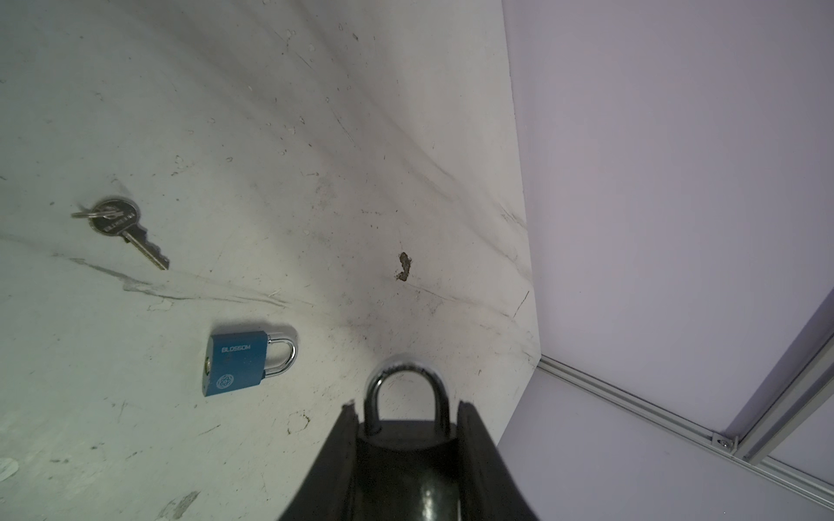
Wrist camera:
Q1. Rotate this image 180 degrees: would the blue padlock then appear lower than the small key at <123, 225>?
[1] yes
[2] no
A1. 2

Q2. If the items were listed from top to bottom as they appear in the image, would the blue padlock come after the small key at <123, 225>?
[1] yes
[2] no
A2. 1

